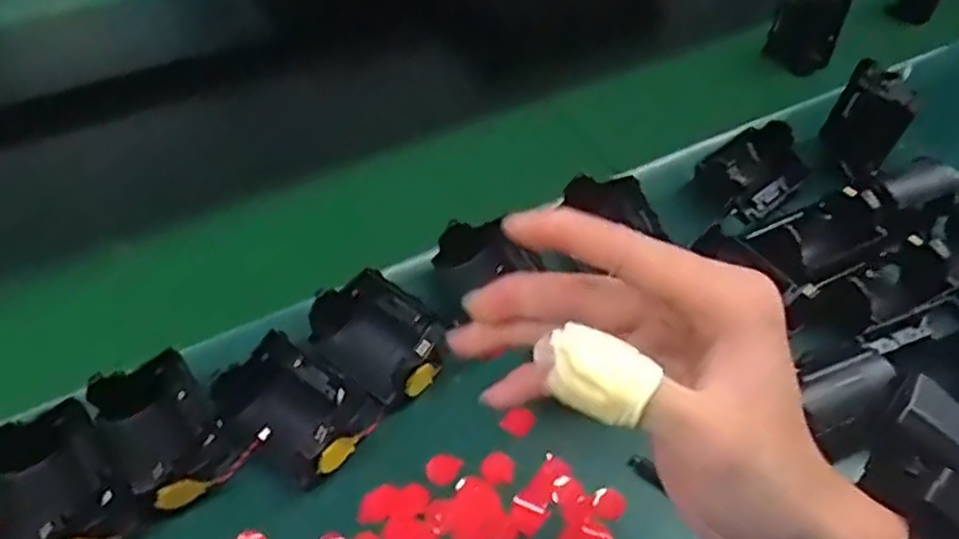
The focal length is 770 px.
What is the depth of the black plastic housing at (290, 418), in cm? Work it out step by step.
Endpoints: (234, 365), (345, 462)
Actual span ≈ 7.5 cm
Apparent span = √((345 − 234)² + (462 − 365)²) = 147 px
Depth = focal length × actual span ÷ apparent span = 770 × 7.5 ÷ 147 = 39.3 cm
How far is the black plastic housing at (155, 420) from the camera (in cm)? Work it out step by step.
Endpoints: (100, 375), (183, 507)
Actual span ≈ 7.7 cm
Apparent span = √((183 − 100)² + (507 − 375)²) = 156 px
Depth = focal length × actual span ÷ apparent span = 770 × 7.7 ÷ 156 = 38.0 cm
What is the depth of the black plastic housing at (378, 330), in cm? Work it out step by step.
Endpoints: (317, 295), (432, 384)
Actual span ≈ 8.0 cm
Apparent span = √((432 − 317)² + (384 − 295)²) = 145 px
Depth = focal length × actual span ÷ apparent span = 770 × 8.0 ÷ 145 = 42.5 cm
